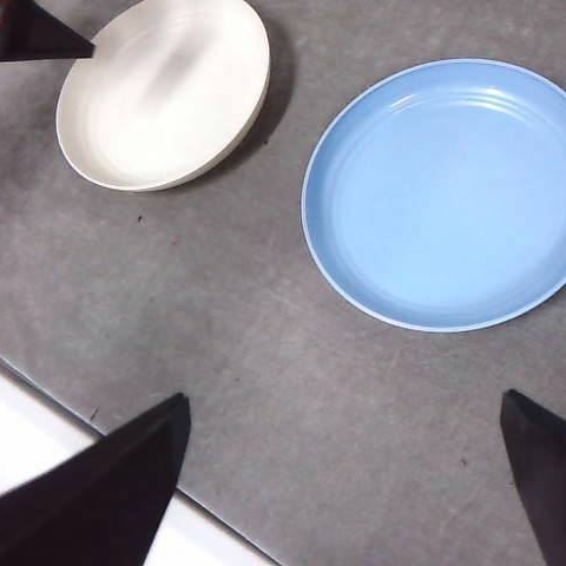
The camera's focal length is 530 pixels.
Please report the left/right offset of the blue plate located at column 455, row 193 from the gripper.
(A) left by 7.7 centimeters
(B) right by 7.7 centimeters
=> (B) right by 7.7 centimeters
In which direction and by how much should the end effector translate sideways to align with the white plate located at column 166, row 97?
(A) right by 15.8 centimeters
(B) left by 15.8 centimeters
=> (B) left by 15.8 centimeters
Seen from my wrist camera, is the white plate located at column 166, row 97 above or below my line, and how far?
(A) down by 5.3 centimeters
(B) up by 5.3 centimeters
=> (B) up by 5.3 centimeters
Distance from the jaw tips to the blue plate located at column 455, row 193 along the approach axis?
(A) 26.4 centimeters
(B) 53.3 centimeters
(C) 37.6 centimeters
=> (A) 26.4 centimeters
